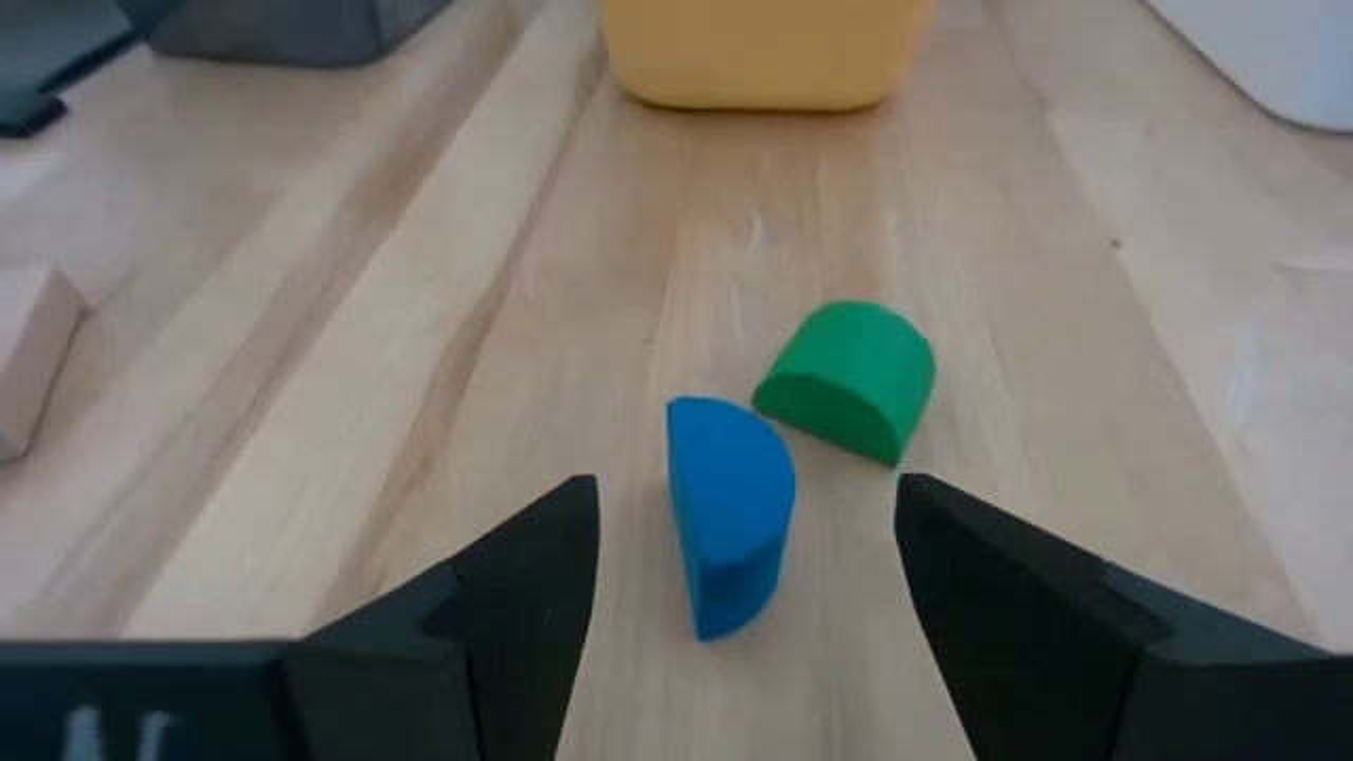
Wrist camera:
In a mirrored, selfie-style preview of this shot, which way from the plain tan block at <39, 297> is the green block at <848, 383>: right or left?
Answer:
Left
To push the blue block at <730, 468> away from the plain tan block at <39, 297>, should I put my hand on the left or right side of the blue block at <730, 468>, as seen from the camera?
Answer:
Left
